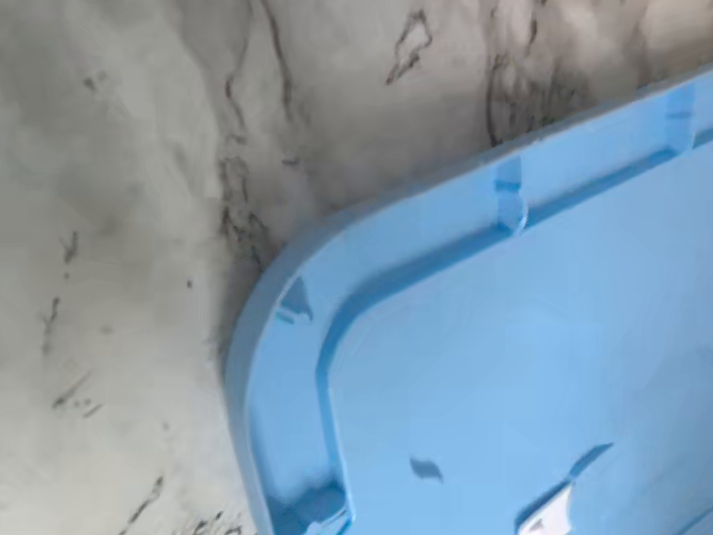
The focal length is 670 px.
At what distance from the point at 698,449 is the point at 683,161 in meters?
0.121

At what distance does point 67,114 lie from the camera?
0.120 metres

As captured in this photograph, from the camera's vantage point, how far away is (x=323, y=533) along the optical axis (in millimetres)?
159

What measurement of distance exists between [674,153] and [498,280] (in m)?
0.080

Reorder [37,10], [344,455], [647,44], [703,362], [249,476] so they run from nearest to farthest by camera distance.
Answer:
[37,10]
[249,476]
[344,455]
[647,44]
[703,362]

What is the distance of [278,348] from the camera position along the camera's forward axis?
14.4 cm

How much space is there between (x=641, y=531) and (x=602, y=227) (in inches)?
5.14

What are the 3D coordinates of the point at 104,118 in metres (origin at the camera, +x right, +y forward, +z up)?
(-0.044, 0.124, 0.023)

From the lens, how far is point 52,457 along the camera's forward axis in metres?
0.126

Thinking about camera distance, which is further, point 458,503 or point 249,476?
point 458,503

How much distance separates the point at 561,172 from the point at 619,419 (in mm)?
94

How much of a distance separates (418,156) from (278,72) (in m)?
0.040

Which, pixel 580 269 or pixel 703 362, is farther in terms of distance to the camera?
pixel 703 362

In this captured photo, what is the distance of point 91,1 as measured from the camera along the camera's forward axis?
120mm

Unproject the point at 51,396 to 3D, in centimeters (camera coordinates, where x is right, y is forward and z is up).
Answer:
(-5.7, 12.5, -2.3)

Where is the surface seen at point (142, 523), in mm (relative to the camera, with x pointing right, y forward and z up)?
(-46, 139, -52)

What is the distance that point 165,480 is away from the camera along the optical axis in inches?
5.53

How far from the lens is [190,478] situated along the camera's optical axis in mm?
144

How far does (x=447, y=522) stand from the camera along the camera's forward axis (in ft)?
0.615

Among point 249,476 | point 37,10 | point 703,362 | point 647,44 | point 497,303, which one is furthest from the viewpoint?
point 703,362

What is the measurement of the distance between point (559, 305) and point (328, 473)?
8.7 centimetres

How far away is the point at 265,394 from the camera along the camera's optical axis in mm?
144

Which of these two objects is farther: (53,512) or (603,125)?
(603,125)
